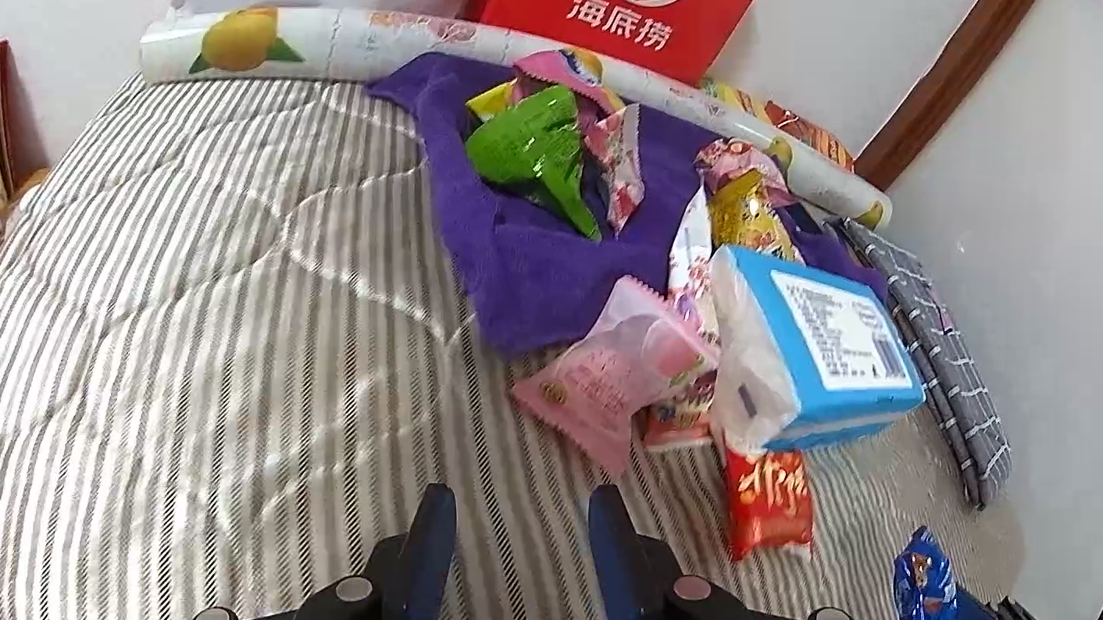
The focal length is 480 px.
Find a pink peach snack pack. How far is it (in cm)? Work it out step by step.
Position in the image: (640, 353)
Edge pixels: (564, 432), (673, 311)
Apparent size = √((673 − 564)² + (432 − 311)²) = 163 px
Physical size ≈ 6.5 cm
Distance from the camera = focal length × physical size / apparent size = 480 × 6.5 / 163 = 19.1 cm
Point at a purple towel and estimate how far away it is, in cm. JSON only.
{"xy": [536, 283], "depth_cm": 18.4}
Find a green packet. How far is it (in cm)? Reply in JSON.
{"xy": [527, 148], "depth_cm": 22.2}
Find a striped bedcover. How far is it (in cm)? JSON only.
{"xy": [215, 374], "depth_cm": 14.9}
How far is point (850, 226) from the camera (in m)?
0.406
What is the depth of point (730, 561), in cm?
17.5
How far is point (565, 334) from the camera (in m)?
0.196
